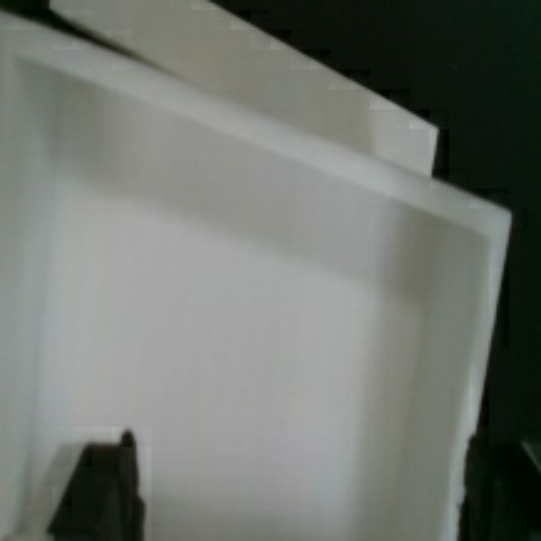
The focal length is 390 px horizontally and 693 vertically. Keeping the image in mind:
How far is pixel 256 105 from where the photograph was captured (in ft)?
0.564

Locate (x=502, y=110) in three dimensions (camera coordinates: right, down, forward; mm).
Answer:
(124, -48, 209)

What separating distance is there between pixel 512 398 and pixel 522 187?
0.224ft

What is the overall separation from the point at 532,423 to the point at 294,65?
0.607 ft

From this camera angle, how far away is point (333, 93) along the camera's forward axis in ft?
0.572

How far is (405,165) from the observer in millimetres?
182

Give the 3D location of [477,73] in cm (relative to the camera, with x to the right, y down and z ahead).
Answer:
(11.0, -5.9, 20.7)

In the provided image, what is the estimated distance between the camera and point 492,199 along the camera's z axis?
21.4 centimetres

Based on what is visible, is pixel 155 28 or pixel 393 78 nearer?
pixel 155 28

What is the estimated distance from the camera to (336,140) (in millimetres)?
177

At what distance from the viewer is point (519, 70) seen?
208mm

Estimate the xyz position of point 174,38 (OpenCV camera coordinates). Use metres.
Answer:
(-0.040, -0.055, 0.165)

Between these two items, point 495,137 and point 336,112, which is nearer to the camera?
point 336,112

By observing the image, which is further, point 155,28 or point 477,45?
point 477,45

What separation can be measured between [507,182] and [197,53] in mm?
169

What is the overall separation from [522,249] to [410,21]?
96 millimetres

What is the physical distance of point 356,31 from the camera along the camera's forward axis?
19.9cm

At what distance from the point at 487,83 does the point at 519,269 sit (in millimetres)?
62

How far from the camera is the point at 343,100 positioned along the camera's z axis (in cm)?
17.5

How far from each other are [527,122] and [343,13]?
10.7 centimetres

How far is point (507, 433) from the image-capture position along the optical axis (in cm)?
23.0
